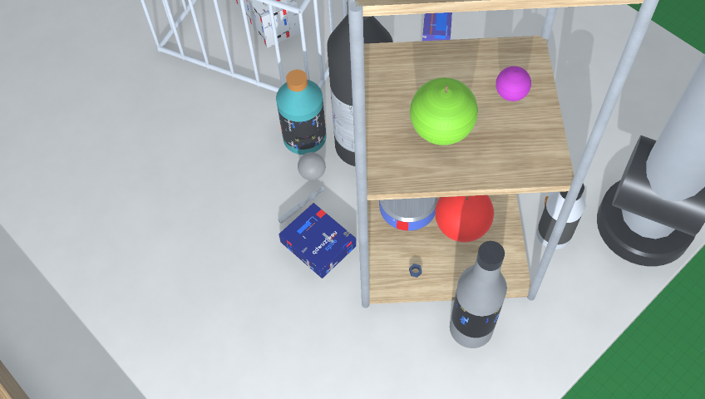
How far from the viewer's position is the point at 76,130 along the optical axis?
51.55 inches

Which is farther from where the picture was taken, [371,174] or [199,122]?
[199,122]

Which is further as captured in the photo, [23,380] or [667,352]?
[667,352]

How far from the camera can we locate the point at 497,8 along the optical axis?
0.643 metres

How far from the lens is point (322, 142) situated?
4.175 feet

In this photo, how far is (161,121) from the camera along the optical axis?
1.314 meters

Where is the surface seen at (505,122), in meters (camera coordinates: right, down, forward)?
(0.173, -0.087, 0.928)

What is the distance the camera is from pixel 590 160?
832 mm

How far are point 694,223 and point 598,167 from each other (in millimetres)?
220

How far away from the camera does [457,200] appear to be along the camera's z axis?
1126 millimetres

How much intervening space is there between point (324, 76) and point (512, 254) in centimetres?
42.8

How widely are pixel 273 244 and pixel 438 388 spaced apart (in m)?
0.316

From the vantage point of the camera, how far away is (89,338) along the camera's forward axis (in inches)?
44.52

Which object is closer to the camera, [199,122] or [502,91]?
[502,91]

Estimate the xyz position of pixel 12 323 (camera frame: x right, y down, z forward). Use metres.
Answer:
(-0.476, 0.174, 1.145)

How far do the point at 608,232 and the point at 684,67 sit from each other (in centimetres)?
36.8

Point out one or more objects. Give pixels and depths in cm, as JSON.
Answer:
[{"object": "bottle", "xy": [301, 114], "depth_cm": 118.5}, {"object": "ball", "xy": [513, 83], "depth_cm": 91.2}]

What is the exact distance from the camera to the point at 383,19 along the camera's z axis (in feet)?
4.629
